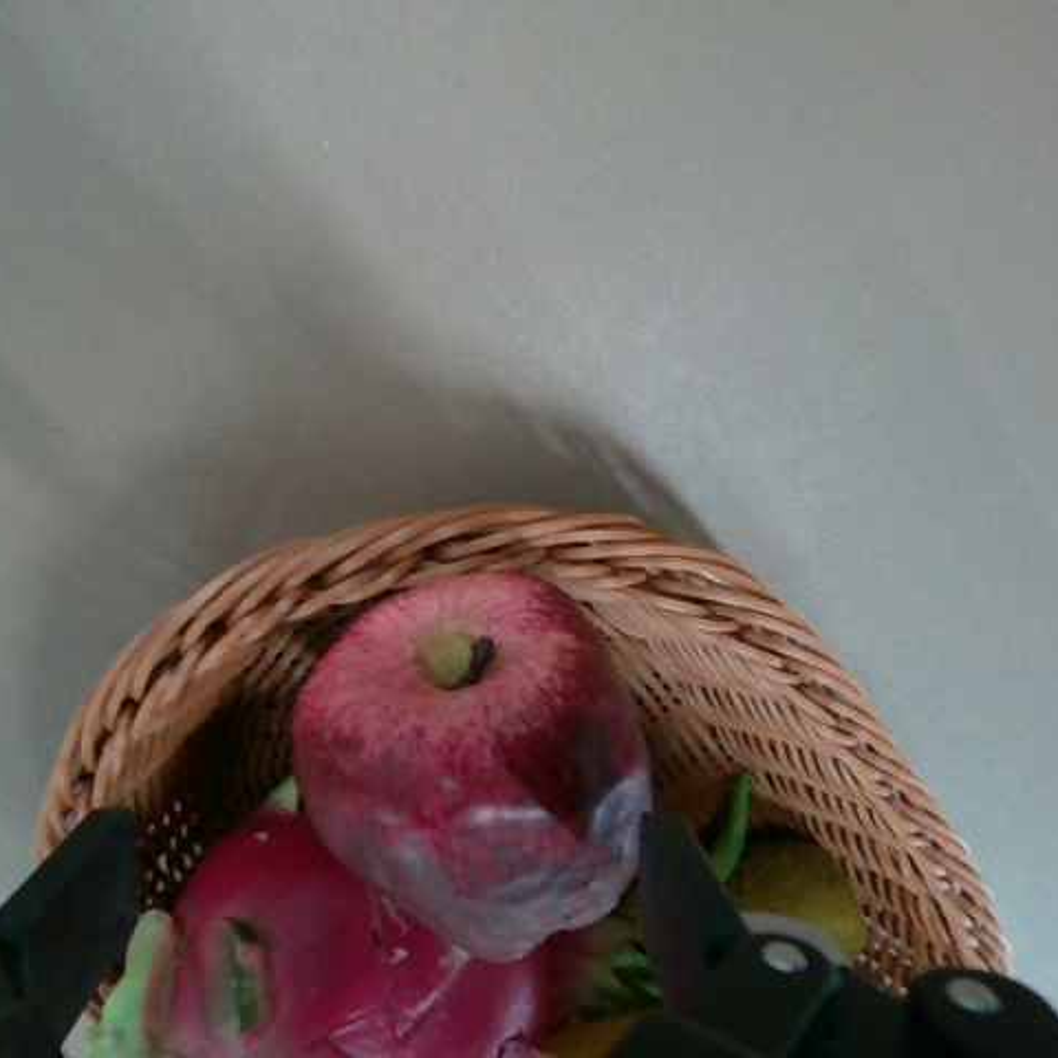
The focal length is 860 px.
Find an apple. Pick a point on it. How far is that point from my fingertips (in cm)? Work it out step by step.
Where the fingertips would meet: pixel (387, 861), depth ≈ 16.4 cm
Apple: pixel (470, 759), depth ≈ 16.0 cm
Ahead = object depth - fingertip depth = 16.0 - 16.4 = -0.4 cm
Right of the fingertips ≈ 1.6 cm
Down from the fingertips ≈ -2.1 cm
Total distance = √(ahead² + right² + down²) = √((-0.4)² + 1.6² + (-2.1)²) = 2.7 cm
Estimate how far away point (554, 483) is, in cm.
26.0
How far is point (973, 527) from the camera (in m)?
0.28
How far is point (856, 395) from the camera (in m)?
0.26
